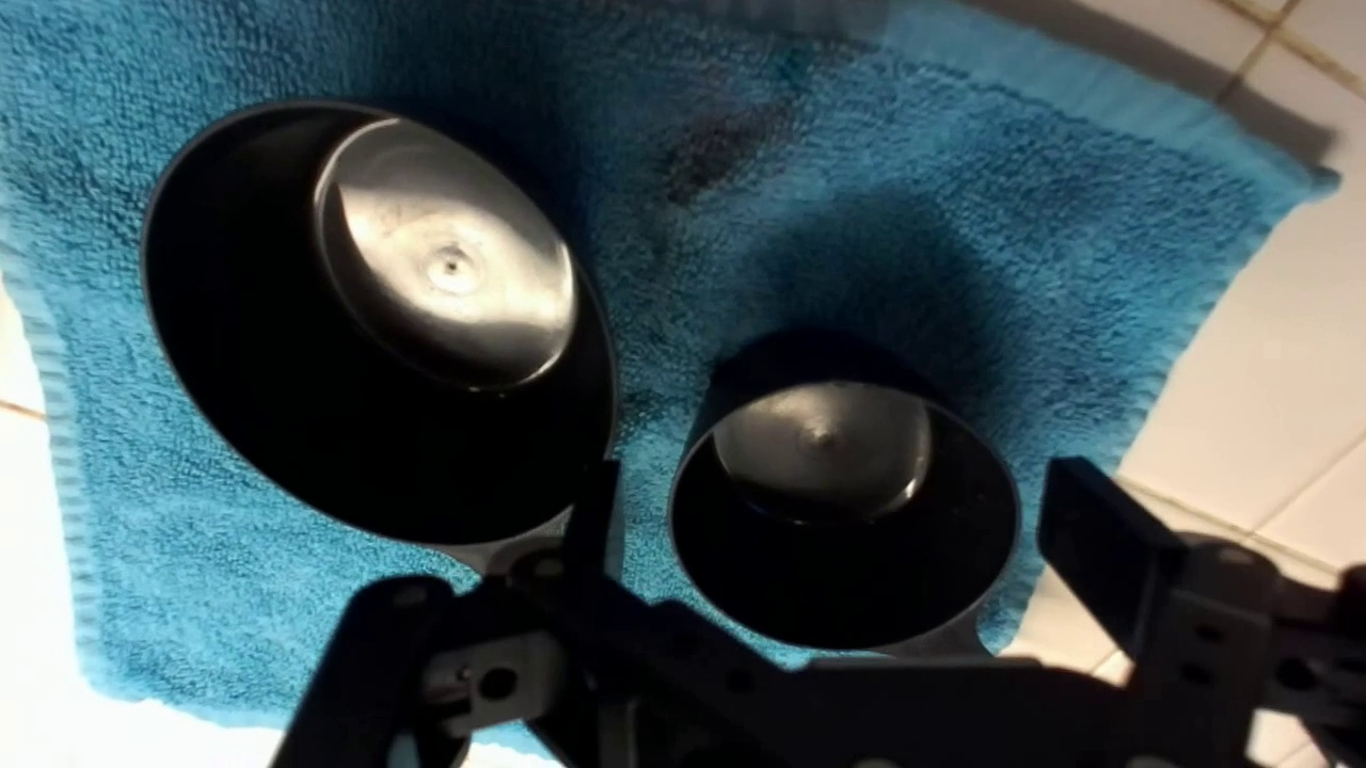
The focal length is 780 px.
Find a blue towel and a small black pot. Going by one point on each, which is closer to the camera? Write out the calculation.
Blue towel: at (926, 185), depth ≈ 17.8 cm
Small black pot: at (841, 579), depth ≈ 21.9 cm
Depths: 17.8 < 21.9
Closer to the camera: blue towel
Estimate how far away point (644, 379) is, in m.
0.20
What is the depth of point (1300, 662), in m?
0.11
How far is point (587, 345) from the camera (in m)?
0.19
